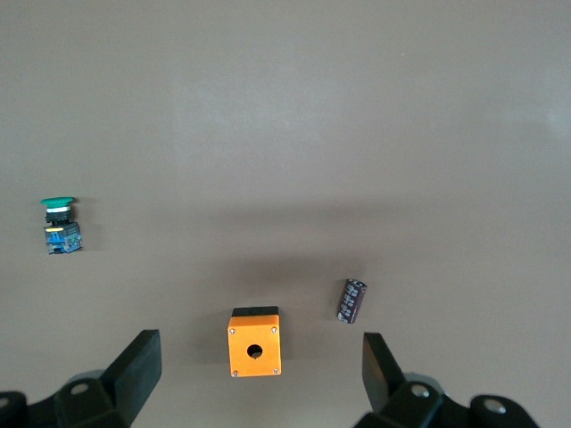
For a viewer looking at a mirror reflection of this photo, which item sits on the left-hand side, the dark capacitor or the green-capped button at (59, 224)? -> The dark capacitor
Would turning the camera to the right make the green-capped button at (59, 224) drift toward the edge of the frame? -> Yes
